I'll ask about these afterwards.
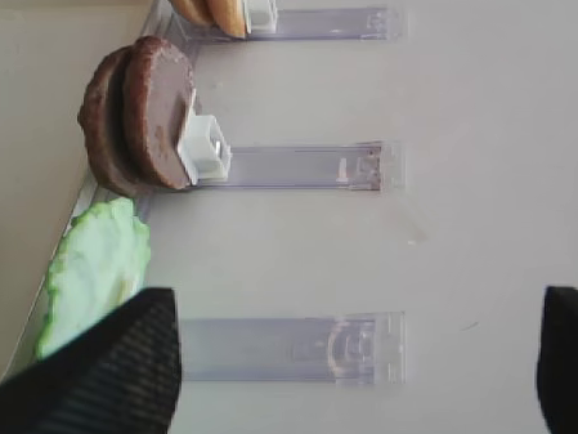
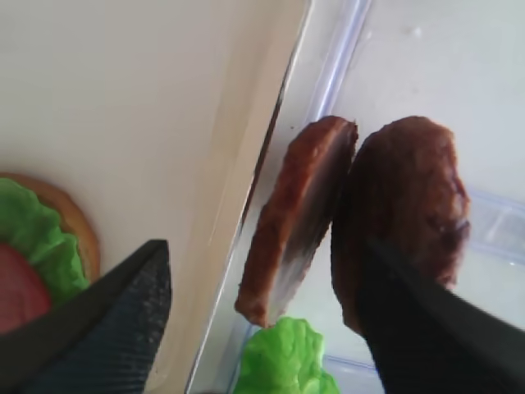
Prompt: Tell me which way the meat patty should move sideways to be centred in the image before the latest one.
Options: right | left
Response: right

